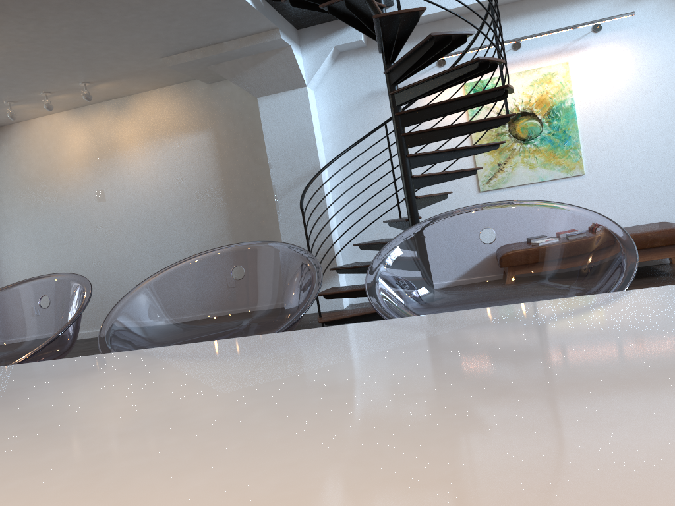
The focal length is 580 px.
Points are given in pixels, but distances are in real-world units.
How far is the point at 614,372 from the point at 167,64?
249 inches

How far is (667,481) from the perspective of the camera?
1.10ft

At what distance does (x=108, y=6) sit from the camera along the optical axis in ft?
15.2

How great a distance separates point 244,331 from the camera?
149 centimetres

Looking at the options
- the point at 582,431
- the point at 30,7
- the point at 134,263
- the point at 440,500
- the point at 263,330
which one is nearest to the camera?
the point at 440,500

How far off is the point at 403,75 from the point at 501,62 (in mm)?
830

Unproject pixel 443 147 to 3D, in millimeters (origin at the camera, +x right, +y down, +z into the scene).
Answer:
(1184, -1184, 6543)

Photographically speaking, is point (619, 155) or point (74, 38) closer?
point (74, 38)

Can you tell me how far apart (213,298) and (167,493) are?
1.14 meters

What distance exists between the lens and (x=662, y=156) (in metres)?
6.04

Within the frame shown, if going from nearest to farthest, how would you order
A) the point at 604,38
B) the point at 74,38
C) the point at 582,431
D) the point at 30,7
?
the point at 582,431 < the point at 30,7 < the point at 74,38 < the point at 604,38

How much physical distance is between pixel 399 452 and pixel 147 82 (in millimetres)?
7196

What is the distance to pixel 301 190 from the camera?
6.66 meters

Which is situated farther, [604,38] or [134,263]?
[134,263]

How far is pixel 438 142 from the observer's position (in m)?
6.55

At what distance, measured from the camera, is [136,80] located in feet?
22.2

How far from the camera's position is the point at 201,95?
23.4ft

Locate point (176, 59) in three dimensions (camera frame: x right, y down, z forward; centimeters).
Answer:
(-168, -202, 610)

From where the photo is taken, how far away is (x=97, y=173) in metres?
7.58

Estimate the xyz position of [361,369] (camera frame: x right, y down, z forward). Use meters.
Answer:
(0.03, 0.14, 0.68)

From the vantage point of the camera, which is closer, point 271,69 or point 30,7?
point 30,7

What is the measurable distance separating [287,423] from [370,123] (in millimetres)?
6395

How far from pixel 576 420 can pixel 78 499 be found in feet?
1.26
